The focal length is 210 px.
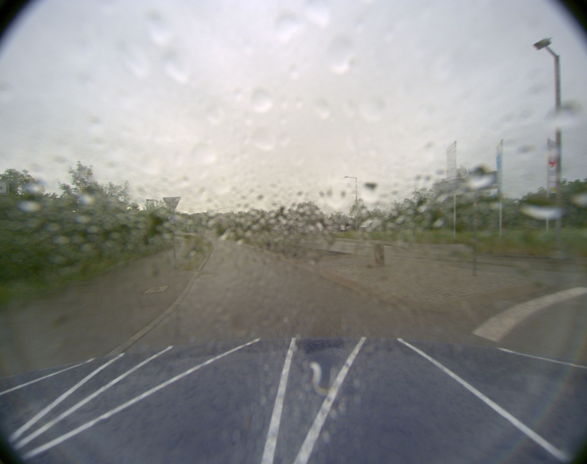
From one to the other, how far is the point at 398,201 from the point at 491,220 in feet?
61.1

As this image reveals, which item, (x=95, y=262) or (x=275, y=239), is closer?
(x=95, y=262)

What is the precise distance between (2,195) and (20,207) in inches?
459

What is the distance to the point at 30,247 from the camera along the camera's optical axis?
7183 mm

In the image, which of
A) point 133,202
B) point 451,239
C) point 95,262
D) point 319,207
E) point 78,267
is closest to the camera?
point 78,267

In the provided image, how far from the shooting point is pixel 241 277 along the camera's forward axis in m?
8.02

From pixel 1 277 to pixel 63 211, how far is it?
6537 mm

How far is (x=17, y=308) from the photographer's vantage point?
570 cm

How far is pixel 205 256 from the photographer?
14.4 meters

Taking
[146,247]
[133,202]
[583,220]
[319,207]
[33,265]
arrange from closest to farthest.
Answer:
[33,265] → [146,247] → [133,202] → [583,220] → [319,207]

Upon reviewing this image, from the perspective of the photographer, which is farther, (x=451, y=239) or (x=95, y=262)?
(x=451, y=239)

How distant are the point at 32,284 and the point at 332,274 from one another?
34.3 feet

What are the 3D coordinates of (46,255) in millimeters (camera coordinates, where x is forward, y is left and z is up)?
(8013, 9625, -818)

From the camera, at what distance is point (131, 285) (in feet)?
23.9

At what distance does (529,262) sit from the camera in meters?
8.41

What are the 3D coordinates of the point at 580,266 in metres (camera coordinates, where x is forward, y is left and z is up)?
(7.73, -10.73, -1.22)

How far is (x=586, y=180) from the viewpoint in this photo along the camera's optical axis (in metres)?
38.5

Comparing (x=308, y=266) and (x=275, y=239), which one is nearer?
(x=308, y=266)

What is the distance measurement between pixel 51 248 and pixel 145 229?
11.7 metres

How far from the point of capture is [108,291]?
6.82 metres

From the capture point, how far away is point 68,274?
330 inches

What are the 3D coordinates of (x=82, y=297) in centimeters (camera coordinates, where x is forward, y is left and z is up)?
(630, 647, -194)

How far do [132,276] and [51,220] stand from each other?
22.2 feet
